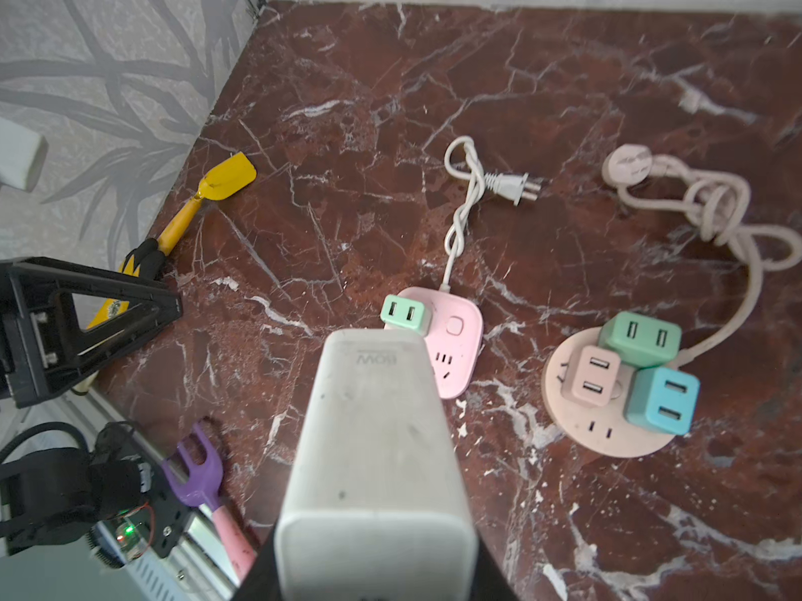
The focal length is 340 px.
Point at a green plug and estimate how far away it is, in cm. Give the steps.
Position in the image: (643, 339)
Endpoints: (632, 365), (645, 316)
Size in the image = sqrt((645 - 632)^2 + (365 - 316)^2) = 51 px
Actual size: about 3.7 cm
Depth = focal length * actual size / size in the image = 340 * 3.7 / 51 = 24.7 cm
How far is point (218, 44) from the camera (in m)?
0.660
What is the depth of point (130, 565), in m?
0.441
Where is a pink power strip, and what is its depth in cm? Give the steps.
Position in the image: (453, 339)
Endpoints: (433, 290), (470, 380)
Size in the image = sqrt((470 - 433)^2 + (380 - 290)^2) = 97 px
Actual size: about 9.3 cm
Depth = focal length * actual size / size in the image = 340 * 9.3 / 97 = 32.6 cm
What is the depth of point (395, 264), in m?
0.416
